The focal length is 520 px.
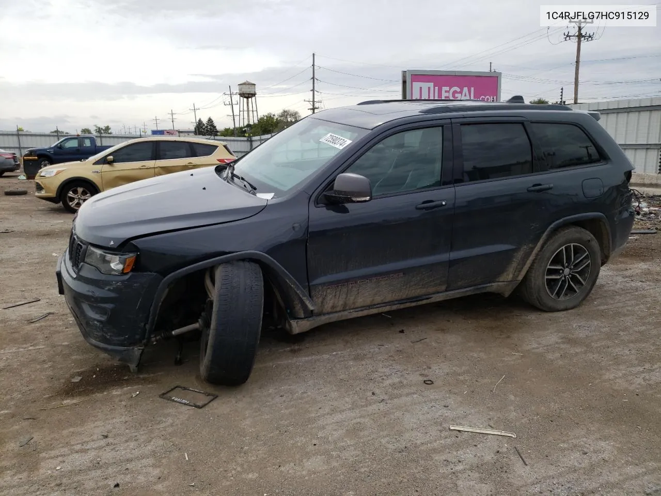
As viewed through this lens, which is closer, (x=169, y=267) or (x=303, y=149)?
(x=169, y=267)

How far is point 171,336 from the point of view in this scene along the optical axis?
3.45m

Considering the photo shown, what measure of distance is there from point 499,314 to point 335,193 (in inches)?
85.8

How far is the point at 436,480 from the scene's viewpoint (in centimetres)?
253

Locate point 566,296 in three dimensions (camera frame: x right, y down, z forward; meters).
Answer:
(2.15, 0.44, 4.70)

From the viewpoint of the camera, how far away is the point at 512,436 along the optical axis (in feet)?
9.41

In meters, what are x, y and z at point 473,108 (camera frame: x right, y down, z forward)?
(1.16, -1.13, 4.17)

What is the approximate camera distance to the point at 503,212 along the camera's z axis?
4.06 m

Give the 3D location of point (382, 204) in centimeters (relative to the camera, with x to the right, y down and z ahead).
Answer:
(37, -30, 363)

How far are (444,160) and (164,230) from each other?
211 centimetres

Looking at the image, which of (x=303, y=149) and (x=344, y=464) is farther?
(x=303, y=149)

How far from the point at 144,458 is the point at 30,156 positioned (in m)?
17.7

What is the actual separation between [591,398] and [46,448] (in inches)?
127

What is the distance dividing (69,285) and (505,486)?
9.12ft

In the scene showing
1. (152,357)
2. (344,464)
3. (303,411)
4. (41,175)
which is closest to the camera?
(344,464)

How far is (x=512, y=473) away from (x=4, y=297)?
4.77 metres

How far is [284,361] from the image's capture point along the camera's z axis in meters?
3.74

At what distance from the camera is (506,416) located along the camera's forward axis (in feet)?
10.0

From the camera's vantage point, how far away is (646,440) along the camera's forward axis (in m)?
2.86

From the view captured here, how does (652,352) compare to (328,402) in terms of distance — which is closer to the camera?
(328,402)

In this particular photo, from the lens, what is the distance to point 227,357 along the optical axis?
3.13m

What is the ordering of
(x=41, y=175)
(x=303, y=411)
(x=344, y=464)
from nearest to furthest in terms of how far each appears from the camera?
(x=344, y=464)
(x=303, y=411)
(x=41, y=175)

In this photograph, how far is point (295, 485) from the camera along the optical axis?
2.50 meters
